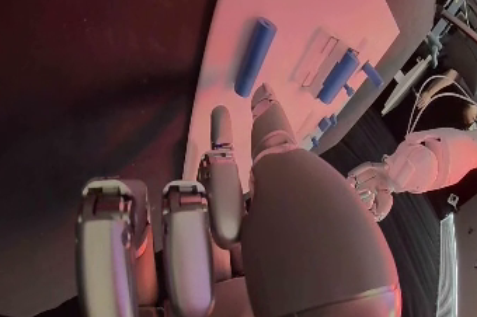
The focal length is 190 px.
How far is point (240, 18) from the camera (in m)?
0.108
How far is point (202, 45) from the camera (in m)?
0.109
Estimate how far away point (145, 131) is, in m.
0.125
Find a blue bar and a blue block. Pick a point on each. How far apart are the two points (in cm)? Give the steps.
Blue bar: pixel (256, 58), depth ≈ 12.2 cm
Blue block: pixel (338, 77), depth ≈ 20.1 cm
Difference in the image plane ≈ 9.8 cm
Depth difference = 20.1 − 12.2 = 7.9 cm
Straight-line distance = √(difference in the image plane² + depth difference²) = √(9.8² + 7.9²) = 12.6 cm
